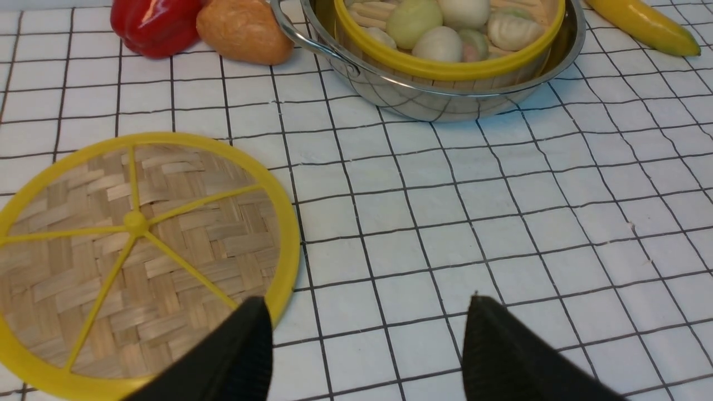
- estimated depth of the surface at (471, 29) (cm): 48.2
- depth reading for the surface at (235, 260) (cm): 35.3
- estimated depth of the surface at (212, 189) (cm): 38.5
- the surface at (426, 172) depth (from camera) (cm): 44.9
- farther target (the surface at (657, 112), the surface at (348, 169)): surface at (657, 112)
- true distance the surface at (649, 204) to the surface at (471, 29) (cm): 23.0
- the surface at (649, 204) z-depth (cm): 45.7
